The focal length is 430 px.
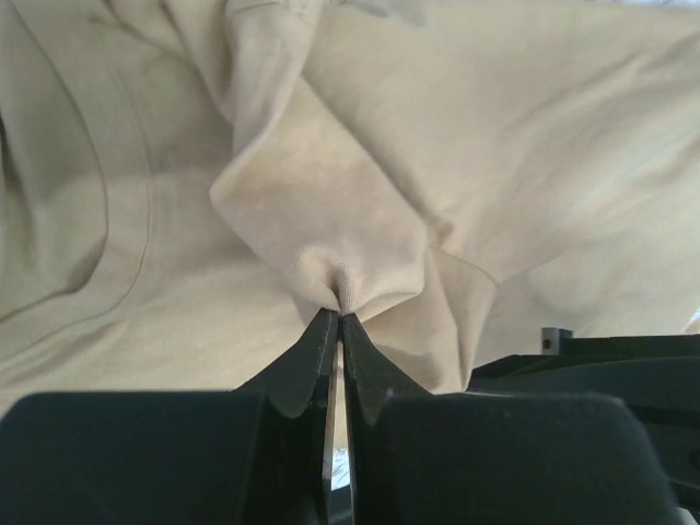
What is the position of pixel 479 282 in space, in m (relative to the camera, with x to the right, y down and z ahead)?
(0.078, 0.009, 0.242)

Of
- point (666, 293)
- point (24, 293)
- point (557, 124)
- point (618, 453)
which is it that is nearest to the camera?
point (618, 453)

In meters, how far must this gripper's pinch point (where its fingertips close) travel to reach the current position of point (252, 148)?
0.08

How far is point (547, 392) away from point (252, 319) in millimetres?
160

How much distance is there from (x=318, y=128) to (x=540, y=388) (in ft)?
0.52

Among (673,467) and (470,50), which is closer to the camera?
(673,467)

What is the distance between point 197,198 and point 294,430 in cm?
17.6

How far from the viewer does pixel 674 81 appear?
0.27 m

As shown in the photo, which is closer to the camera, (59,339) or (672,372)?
(672,372)

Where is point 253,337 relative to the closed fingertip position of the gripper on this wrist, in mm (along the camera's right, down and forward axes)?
(-52, 25, 109)

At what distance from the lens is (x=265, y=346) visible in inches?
10.49

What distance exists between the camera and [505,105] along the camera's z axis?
0.777ft

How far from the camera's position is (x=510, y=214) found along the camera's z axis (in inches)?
10.51

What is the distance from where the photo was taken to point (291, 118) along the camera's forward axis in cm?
18.7

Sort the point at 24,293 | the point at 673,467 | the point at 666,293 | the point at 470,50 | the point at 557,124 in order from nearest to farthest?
1. the point at 673,467
2. the point at 24,293
3. the point at 470,50
4. the point at 557,124
5. the point at 666,293

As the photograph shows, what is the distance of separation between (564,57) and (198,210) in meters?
0.21

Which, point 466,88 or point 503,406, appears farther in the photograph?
point 466,88

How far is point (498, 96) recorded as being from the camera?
232mm

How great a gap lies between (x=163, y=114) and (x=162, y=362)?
0.441ft

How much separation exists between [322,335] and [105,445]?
0.09 m

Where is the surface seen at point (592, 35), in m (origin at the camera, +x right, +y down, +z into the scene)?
(0.137, -0.126, 0.231)

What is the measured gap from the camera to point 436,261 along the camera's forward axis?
0.791ft

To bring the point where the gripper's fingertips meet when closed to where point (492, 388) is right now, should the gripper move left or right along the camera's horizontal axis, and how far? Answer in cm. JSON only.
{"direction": "right", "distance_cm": 7.4}

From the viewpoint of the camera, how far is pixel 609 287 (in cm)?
37.6

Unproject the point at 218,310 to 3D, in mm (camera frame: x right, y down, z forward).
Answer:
(-69, 24, 239)

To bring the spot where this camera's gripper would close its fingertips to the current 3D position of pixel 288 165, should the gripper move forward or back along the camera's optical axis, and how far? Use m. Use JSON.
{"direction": "forward", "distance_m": 0.040}

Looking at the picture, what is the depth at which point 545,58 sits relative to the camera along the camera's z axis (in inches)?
8.99
